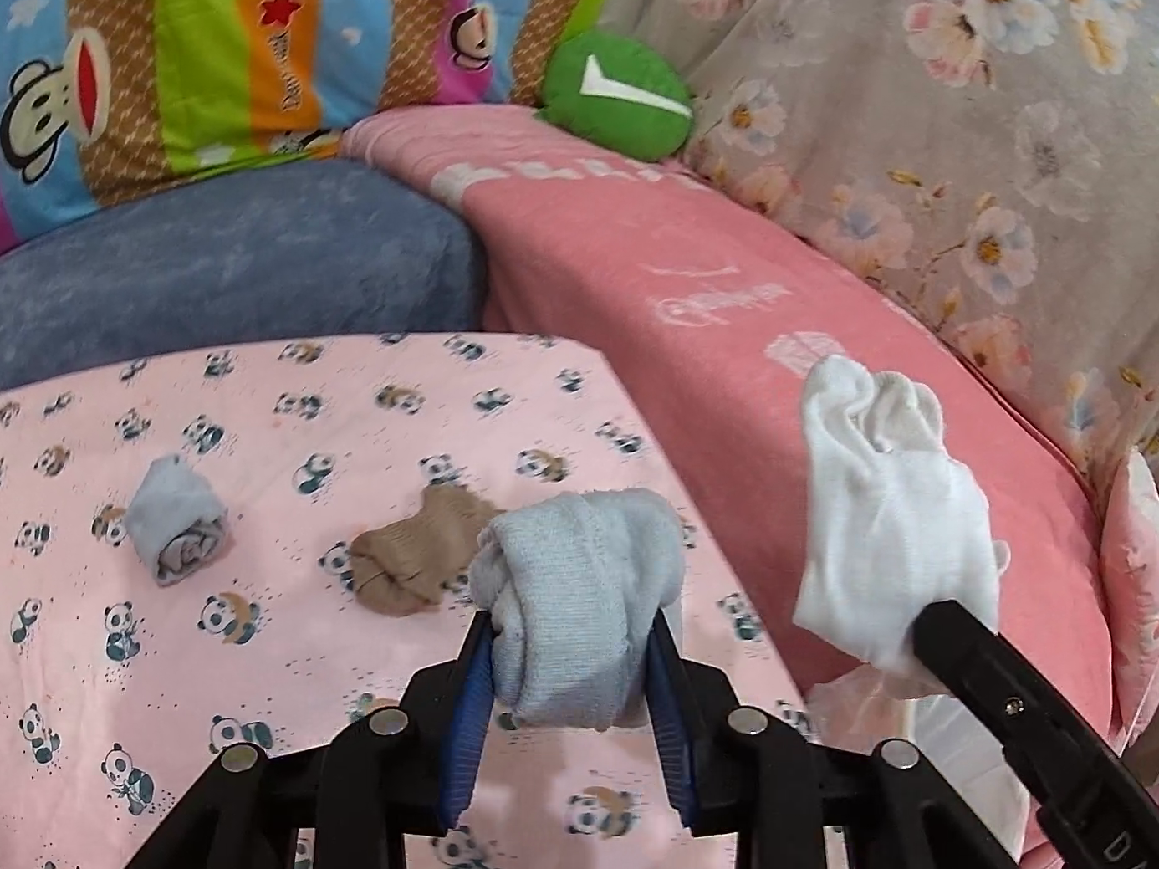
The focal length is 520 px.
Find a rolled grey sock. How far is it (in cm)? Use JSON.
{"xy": [584, 580], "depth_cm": 10.5}
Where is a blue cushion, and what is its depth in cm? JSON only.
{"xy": [225, 263], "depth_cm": 43.5}
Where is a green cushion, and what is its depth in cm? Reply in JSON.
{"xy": [614, 96], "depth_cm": 85.4}
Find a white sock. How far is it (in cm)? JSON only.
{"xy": [885, 515], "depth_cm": 11.2}
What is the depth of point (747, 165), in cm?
90.2
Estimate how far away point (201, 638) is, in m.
0.211
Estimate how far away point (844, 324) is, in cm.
63.3
